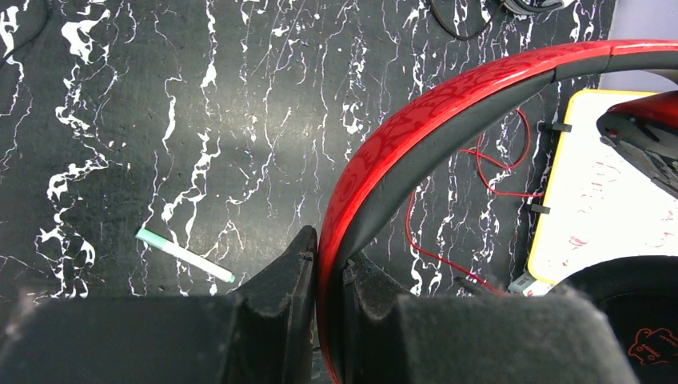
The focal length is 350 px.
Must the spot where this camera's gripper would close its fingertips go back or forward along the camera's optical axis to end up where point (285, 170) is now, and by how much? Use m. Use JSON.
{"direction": "forward", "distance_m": 0.294}

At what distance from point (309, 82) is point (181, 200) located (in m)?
0.21

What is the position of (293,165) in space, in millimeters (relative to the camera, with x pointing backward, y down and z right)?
(-447, -39, -50)

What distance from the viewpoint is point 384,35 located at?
1.557ft

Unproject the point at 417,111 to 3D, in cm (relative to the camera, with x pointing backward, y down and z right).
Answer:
(-10.5, -2.5, 2.6)

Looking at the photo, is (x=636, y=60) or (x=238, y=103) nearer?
(x=636, y=60)

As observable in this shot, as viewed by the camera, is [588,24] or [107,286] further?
[588,24]

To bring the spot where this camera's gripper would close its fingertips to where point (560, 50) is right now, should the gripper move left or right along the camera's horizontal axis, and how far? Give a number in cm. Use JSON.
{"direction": "right", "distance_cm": 6.7}

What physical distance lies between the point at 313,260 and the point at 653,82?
0.84 metres

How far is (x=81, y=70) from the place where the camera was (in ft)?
1.13

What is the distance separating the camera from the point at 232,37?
0.40m

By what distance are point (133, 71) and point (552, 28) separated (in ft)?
2.18

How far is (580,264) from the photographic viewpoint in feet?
1.94

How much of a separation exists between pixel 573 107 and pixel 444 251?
35.2 cm

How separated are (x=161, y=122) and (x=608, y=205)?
0.69 metres

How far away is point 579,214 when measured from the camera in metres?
0.60

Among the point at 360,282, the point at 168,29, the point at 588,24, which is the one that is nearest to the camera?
the point at 360,282

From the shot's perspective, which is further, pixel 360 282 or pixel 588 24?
pixel 588 24

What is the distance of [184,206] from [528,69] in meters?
0.38

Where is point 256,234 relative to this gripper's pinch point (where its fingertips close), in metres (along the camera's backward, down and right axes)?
(-0.290, 0.032, -0.095)

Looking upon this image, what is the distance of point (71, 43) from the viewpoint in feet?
1.11

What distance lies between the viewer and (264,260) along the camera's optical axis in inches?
17.68

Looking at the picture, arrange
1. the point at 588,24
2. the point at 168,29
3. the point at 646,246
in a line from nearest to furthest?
the point at 168,29
the point at 646,246
the point at 588,24

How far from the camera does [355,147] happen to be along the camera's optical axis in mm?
480

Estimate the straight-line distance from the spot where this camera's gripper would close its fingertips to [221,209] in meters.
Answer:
0.30

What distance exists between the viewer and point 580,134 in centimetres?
60.4

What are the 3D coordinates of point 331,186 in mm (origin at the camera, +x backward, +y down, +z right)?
(-473, -12, -2)
